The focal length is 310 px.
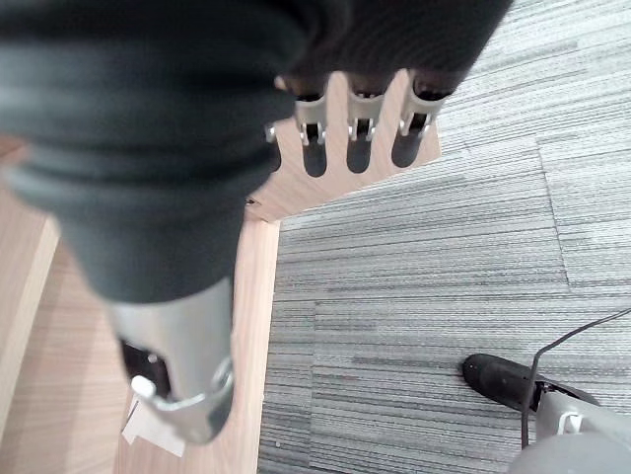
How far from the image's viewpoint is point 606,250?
48.2cm

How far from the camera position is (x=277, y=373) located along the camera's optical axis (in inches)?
25.31

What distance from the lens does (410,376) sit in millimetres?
541

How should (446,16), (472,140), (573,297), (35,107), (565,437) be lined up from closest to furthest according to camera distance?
(35,107) → (446,16) → (565,437) → (573,297) → (472,140)

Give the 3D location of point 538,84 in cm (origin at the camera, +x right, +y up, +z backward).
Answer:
(47.1, 33.1, -61.4)

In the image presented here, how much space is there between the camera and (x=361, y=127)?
0.534ft

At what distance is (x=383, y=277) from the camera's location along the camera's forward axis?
61.2 cm

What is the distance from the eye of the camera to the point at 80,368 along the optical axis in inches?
16.98

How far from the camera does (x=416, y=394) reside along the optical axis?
53.0 cm

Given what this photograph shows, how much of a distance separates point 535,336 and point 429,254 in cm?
20.5

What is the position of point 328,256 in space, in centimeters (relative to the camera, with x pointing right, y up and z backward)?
(6.2, -0.9, -68.0)

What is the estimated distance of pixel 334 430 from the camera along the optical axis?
56.5 cm

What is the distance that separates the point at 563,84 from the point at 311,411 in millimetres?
789

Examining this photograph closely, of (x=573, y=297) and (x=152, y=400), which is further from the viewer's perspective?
(x=573, y=297)

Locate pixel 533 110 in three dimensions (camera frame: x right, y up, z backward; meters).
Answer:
(0.450, 0.274, -0.601)

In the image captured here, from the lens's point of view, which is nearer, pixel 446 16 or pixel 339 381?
pixel 446 16

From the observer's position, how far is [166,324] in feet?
0.207

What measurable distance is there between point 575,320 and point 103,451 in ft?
2.375

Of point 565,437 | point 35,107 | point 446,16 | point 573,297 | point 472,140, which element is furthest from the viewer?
point 472,140

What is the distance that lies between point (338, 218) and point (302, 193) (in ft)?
0.344

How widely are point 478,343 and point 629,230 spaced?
0.286 meters

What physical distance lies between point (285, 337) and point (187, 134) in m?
0.644
